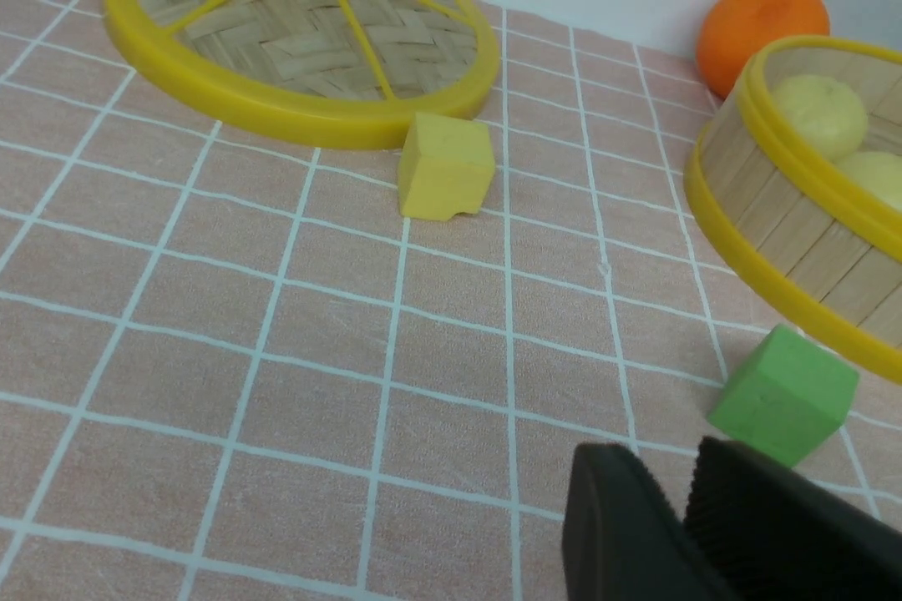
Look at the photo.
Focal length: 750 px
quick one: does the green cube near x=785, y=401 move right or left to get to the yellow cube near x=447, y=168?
Left

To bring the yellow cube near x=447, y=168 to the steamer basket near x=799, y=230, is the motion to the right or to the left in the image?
Right

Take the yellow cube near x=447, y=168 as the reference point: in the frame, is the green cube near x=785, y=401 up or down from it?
Down

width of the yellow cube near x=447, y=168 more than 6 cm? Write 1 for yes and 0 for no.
0

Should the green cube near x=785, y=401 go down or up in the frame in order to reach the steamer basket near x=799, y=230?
Up

